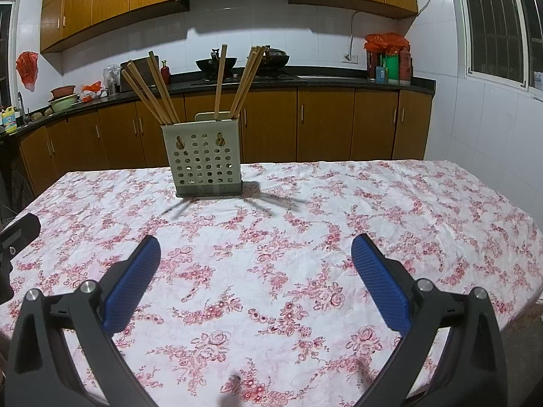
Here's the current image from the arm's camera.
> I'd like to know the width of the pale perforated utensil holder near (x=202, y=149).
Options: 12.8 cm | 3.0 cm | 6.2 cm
12.8 cm
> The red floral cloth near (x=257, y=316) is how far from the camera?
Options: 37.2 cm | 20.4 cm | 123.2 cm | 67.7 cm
20.4 cm
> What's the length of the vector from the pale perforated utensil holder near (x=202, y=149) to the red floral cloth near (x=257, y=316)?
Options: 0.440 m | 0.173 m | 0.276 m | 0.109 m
0.276 m
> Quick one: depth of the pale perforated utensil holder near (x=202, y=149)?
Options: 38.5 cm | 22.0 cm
38.5 cm
